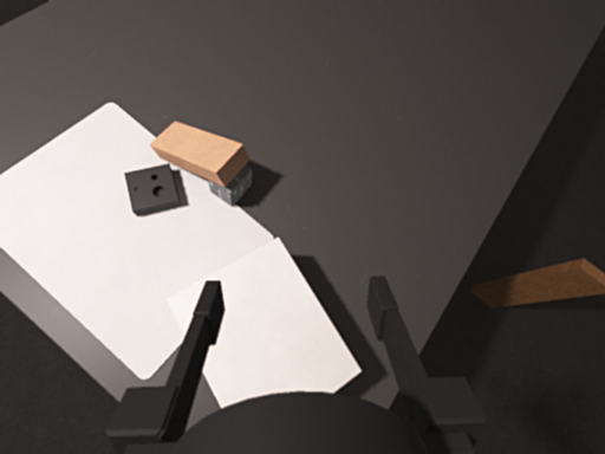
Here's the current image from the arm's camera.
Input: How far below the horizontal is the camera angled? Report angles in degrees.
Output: 69
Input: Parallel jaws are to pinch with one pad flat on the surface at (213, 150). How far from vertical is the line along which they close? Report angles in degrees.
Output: 26
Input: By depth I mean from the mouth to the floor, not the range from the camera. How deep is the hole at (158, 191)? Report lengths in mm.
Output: 11
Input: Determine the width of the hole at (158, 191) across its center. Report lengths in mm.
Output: 20
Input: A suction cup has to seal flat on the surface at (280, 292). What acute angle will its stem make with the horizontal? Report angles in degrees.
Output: 90
